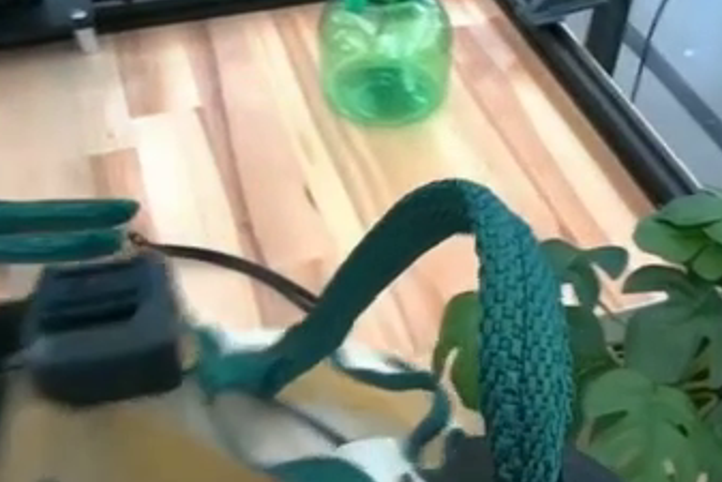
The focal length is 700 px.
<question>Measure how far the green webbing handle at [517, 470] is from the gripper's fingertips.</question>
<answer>The green webbing handle at [517, 470] is 2.3 cm away.</answer>
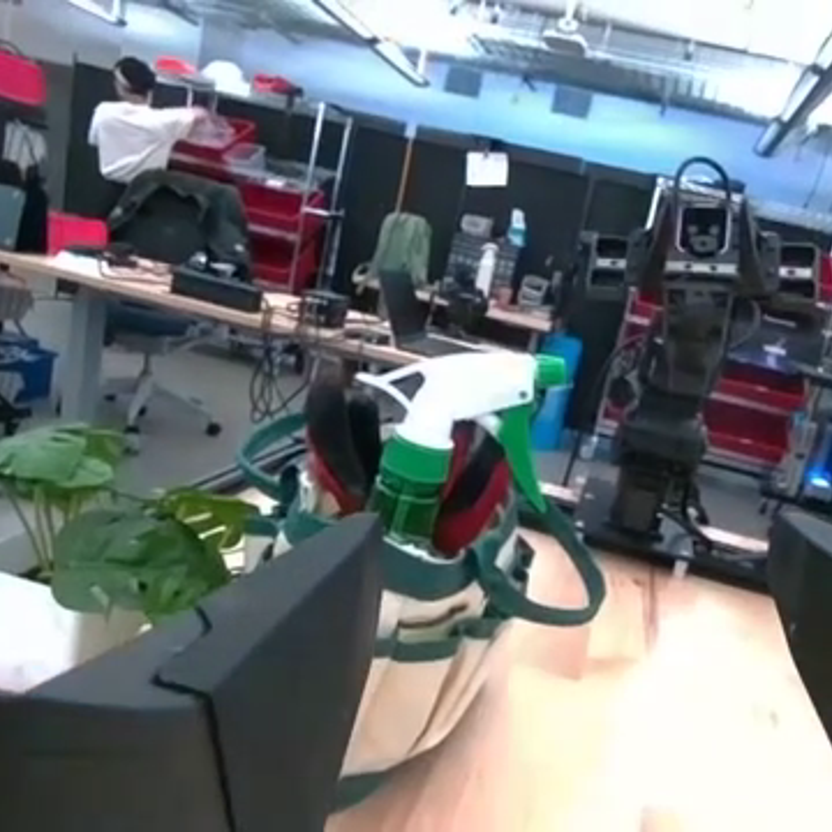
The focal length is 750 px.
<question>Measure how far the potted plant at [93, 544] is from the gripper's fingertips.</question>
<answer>The potted plant at [93, 544] is 30.6 cm away.</answer>
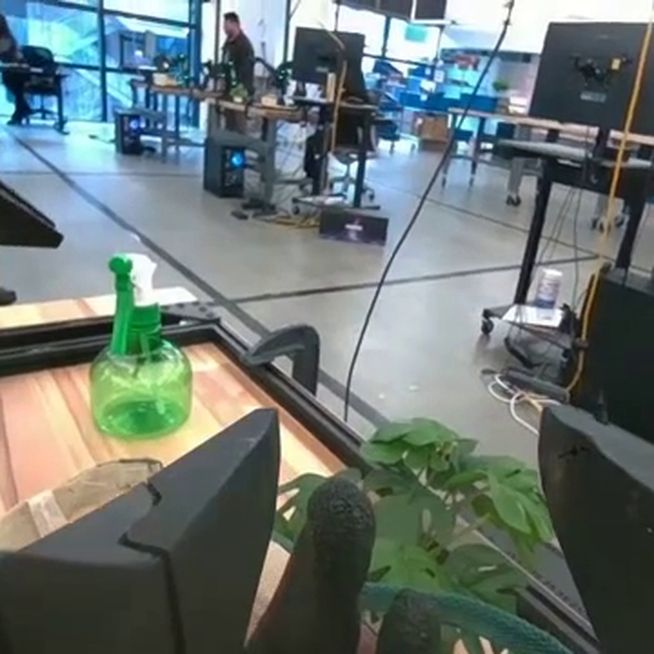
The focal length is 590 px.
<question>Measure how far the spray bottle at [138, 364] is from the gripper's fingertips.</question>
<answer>The spray bottle at [138, 364] is 43.6 cm away.</answer>
